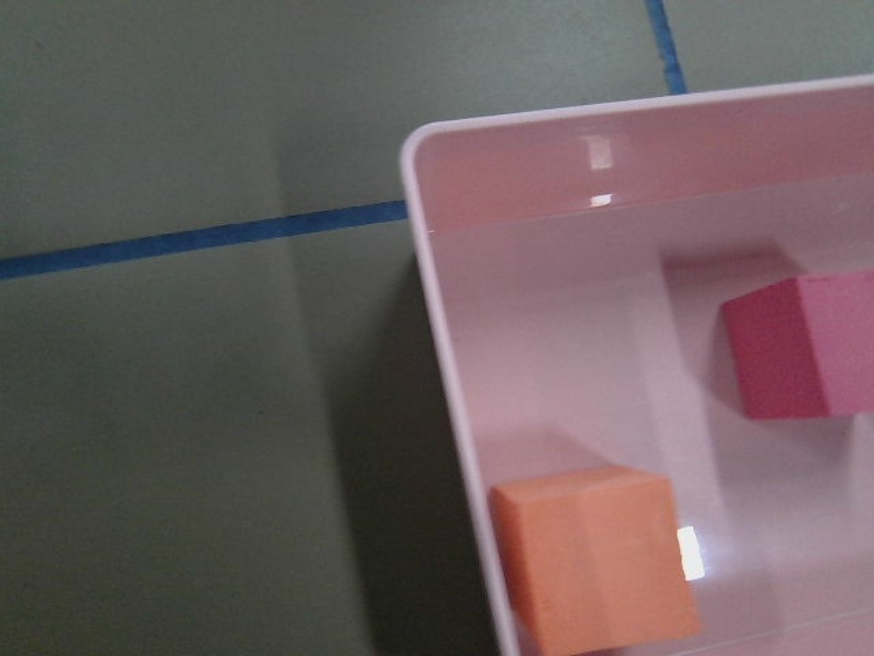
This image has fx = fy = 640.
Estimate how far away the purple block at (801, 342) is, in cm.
27.8
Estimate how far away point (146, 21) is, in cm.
32.5
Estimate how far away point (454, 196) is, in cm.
27.8
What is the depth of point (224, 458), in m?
0.300
